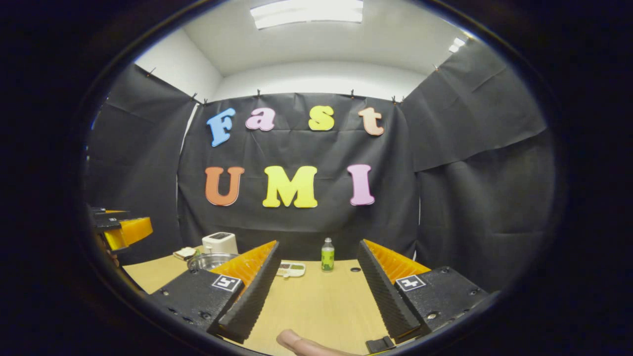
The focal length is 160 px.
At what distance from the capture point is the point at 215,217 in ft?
3.037

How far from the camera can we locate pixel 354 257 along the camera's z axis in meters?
0.951

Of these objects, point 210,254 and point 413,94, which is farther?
point 413,94

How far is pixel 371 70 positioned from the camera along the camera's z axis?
1376 millimetres

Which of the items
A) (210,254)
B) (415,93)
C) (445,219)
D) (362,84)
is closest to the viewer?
(210,254)

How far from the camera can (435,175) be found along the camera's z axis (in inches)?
31.95

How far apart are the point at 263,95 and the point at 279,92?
0.180 m

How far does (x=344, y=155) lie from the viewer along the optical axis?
1.080 metres

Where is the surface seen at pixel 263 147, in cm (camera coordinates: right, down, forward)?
(-39.1, -29.6, 108.3)

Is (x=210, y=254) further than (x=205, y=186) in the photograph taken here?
No

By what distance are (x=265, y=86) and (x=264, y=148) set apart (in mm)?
915

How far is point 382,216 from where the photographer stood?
1005mm

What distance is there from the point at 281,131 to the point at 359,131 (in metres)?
0.591

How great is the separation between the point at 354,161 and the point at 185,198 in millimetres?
1310

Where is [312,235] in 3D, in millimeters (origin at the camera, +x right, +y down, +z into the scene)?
(-31, 387, 980)

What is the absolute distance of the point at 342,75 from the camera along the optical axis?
136.5 cm

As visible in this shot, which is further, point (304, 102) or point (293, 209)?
point (304, 102)

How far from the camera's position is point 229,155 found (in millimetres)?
1021

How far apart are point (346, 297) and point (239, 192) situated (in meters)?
0.945

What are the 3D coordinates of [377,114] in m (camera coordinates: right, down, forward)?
(0.502, -0.646, 1.139)

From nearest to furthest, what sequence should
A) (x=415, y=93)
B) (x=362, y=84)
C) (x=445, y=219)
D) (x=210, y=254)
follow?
(x=210, y=254), (x=445, y=219), (x=415, y=93), (x=362, y=84)

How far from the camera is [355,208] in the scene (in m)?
1.017

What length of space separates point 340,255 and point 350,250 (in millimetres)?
79
